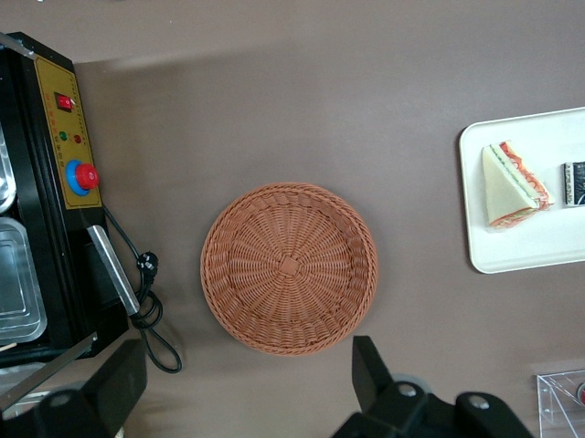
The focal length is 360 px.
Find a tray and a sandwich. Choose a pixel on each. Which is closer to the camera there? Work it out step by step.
Tray: pixel (521, 251), depth: about 62.8 cm
Sandwich: pixel (512, 182), depth: about 54.4 cm
Depths: 54.4 < 62.8
Closer: sandwich
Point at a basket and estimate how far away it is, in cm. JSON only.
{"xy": [290, 266], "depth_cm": 62.7}
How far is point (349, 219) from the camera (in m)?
0.58
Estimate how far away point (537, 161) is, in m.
0.61
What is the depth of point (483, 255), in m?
0.63
